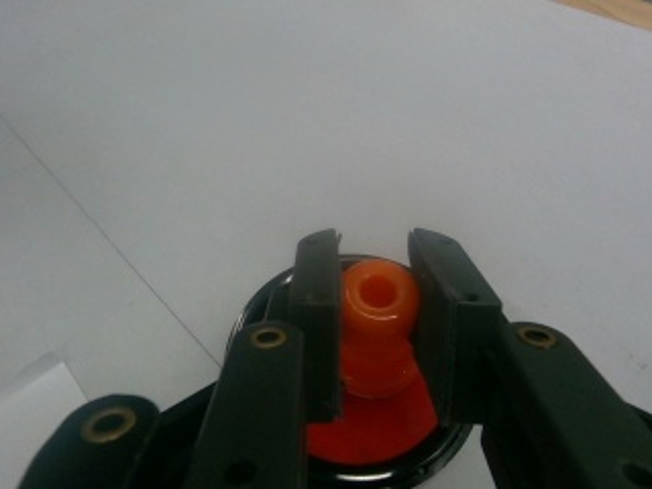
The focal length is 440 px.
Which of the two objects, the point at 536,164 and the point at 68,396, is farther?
the point at 536,164

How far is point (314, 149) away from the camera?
0.19 metres

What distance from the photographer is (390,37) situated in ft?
0.83

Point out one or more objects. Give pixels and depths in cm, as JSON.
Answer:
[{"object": "orange nozzle", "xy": [377, 296], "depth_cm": 9.6}]

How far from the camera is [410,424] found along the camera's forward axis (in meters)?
0.11

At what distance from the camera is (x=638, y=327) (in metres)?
0.14

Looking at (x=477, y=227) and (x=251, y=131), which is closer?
(x=477, y=227)

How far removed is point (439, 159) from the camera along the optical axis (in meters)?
0.19

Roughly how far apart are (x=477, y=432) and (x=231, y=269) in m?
0.09

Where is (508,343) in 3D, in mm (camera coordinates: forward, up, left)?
(69, -16, -29)

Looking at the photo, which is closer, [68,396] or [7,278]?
[68,396]

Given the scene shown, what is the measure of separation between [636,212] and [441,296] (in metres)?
0.13

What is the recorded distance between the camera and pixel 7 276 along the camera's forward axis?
0.505 ft

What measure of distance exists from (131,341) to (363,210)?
3.60 inches

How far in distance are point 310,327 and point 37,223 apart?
0.14 m

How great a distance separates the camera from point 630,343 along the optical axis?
13.2cm

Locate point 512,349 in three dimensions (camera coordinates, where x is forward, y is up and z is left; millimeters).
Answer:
(68, -16, -29)

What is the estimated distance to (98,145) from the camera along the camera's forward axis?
0.648 feet
